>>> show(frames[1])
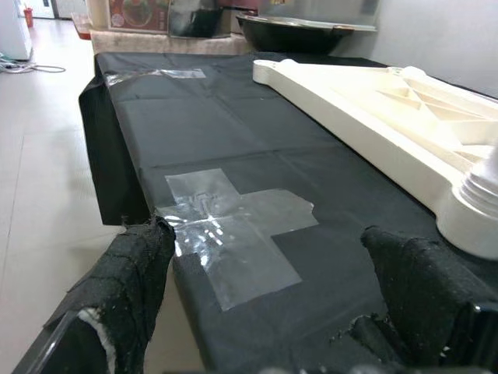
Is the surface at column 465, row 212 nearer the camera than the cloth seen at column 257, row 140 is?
yes
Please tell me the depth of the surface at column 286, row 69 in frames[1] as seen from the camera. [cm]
about 59.3cm
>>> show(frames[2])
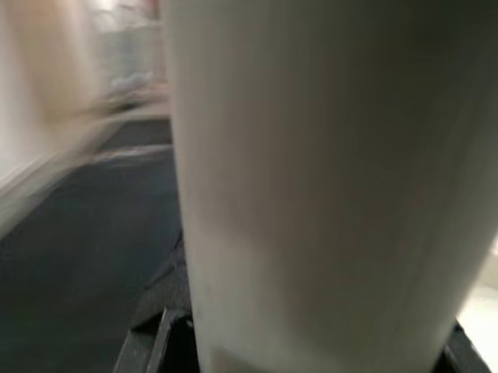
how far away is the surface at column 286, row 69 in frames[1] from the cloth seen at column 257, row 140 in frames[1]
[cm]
about 26.9cm
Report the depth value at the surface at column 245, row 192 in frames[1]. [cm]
about 28.9cm
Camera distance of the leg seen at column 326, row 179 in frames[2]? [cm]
about 4.3cm
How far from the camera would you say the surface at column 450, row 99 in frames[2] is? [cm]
about 3.8cm
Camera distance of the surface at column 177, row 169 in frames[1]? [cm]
about 31.0cm
